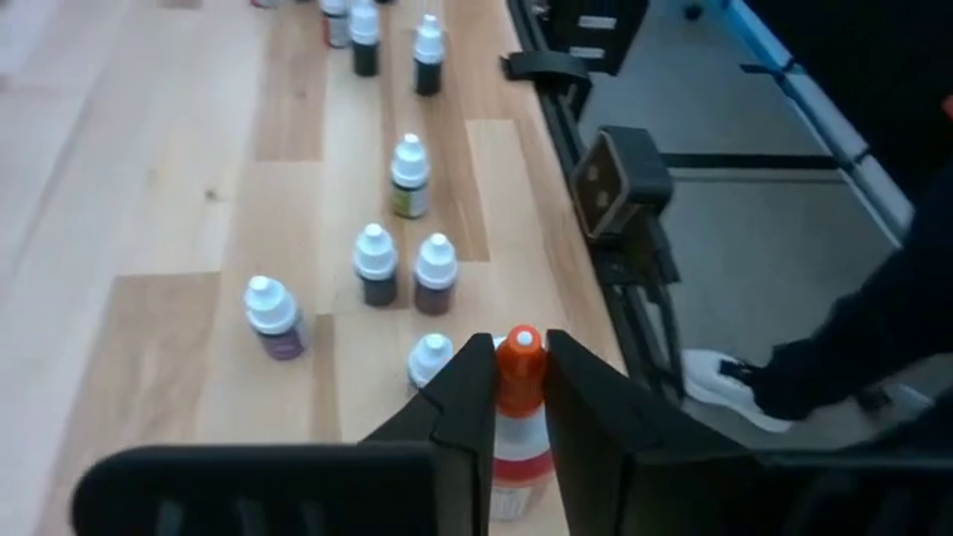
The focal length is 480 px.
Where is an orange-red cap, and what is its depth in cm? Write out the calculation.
Position in the image: (521, 355)
Opposite edges: (521, 325), (521, 416)
Size in pixels = 416 - 325 = 91 px
Physical size ≈ 2.0 cm
Depth = focal length · physical size / size in pixels = 480 · 2.0 / 91 = 10.5 cm
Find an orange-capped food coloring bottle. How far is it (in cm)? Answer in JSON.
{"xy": [521, 441], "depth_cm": 10.8}
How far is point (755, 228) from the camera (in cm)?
152.0
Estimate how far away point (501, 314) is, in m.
0.236
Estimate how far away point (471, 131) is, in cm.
30.7
